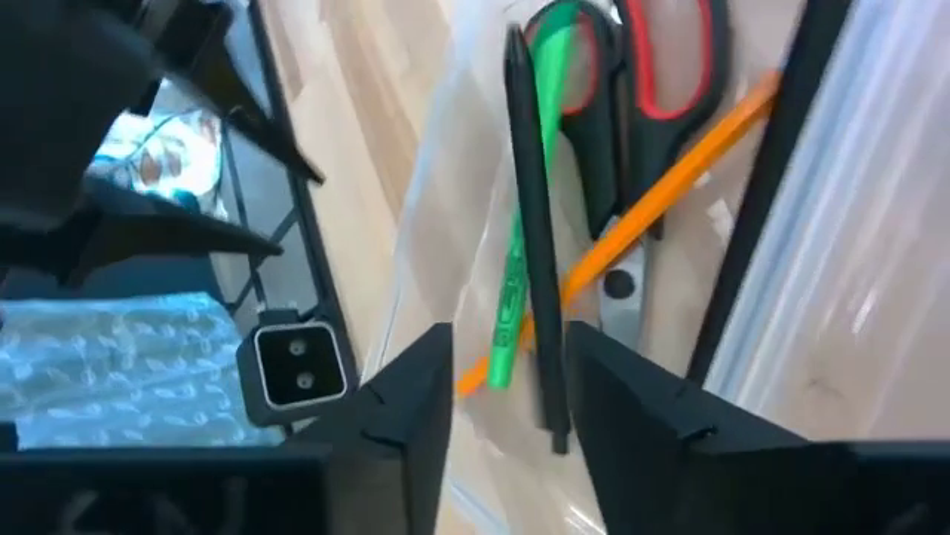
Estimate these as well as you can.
Question: Would cropping away the right half of the photo leave the orange pencil seen at x=753, y=106 in it?
Answer: no

Question: After swapping the orange pencil seen at x=753, y=106 with the black pen seen at x=520, y=69, is the orange pencil seen at x=753, y=106 on the right or left side of the black pen seen at x=520, y=69, as seen by the camera?
Answer: left

